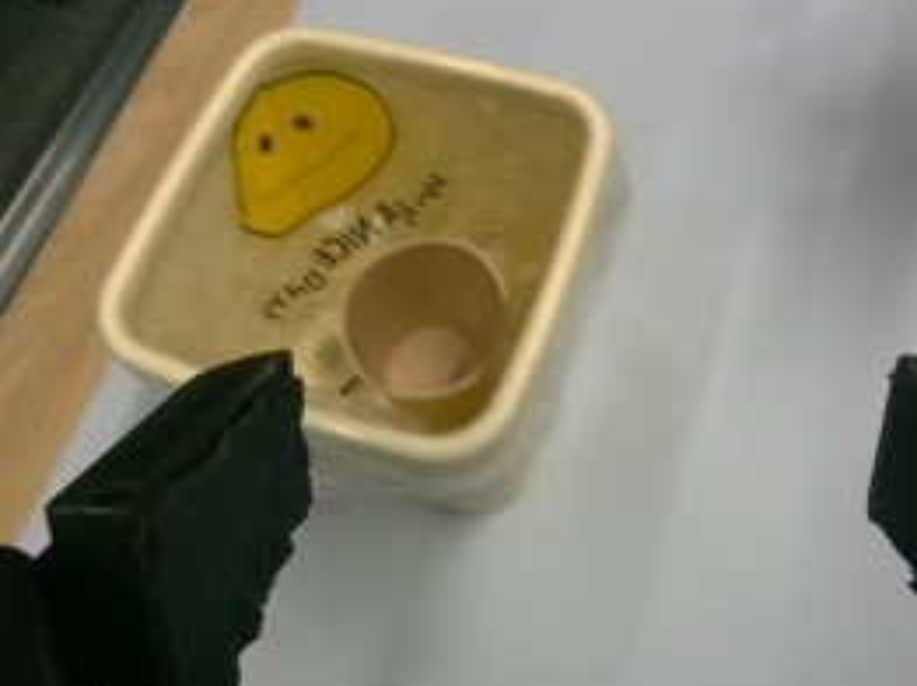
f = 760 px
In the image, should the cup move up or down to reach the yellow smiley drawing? up
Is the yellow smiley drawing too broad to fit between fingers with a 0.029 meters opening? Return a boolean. true
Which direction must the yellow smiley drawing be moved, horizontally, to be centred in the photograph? right
